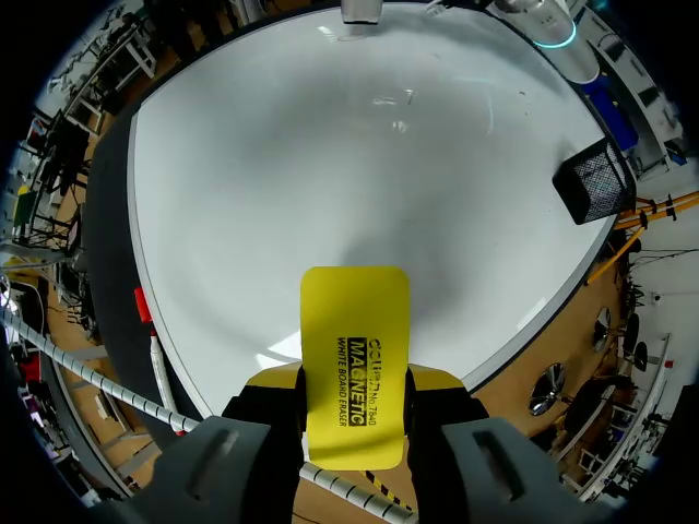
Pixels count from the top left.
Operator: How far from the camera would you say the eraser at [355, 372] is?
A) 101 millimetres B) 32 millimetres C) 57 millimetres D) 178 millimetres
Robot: A)
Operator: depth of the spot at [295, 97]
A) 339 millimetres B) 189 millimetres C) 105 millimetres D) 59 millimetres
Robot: B)
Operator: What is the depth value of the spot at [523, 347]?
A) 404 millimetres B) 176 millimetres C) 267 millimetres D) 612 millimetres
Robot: B)
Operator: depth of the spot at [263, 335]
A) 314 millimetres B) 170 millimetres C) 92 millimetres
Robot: B)
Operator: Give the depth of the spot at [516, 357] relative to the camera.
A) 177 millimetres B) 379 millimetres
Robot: A)
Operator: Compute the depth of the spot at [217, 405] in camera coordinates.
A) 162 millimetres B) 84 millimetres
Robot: A)
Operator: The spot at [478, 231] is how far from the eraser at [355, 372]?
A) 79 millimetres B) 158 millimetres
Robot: B)
